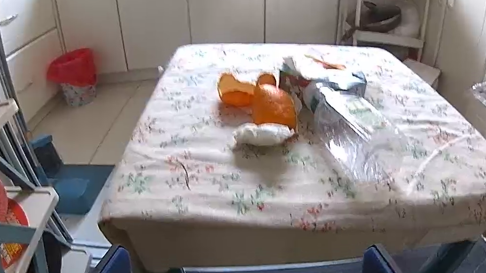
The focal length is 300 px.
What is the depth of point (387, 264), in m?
0.09
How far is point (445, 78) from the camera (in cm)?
102.1
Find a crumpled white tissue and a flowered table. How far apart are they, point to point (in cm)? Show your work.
Crumpled white tissue: at (260, 136), depth ≈ 31.1 cm
Flowered table: at (295, 199), depth ≈ 26.8 cm
Difference in the image plane ≈ 6.8 cm
Depth difference = 31.1 - 26.8 = 4.3 cm
Total distance = √(difference in the image plane² + depth difference²) = √(6.8² + 4.3²) = 8.0 cm
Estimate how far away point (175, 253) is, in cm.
28.5
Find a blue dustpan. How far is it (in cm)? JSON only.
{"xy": [76, 183], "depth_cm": 81.7}
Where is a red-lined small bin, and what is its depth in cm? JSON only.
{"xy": [74, 74], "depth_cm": 124.7}
